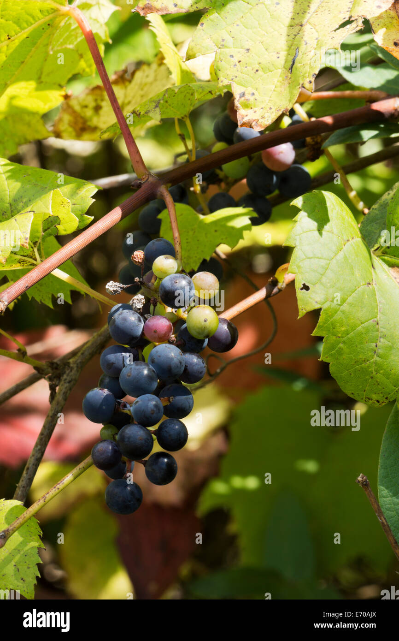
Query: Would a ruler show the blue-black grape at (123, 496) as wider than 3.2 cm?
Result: No
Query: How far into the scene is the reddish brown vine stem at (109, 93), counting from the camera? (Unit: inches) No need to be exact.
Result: That's 12 in.
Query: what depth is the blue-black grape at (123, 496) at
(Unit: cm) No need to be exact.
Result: The camera is 27 cm from the blue-black grape at (123, 496).
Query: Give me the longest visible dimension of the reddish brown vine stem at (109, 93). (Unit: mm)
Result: Somewhere around 74 mm.
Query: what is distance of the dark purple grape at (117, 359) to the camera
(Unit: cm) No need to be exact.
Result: The dark purple grape at (117, 359) sits about 27 cm away.
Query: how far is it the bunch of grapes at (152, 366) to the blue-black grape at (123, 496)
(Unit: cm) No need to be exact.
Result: roughly 5 cm
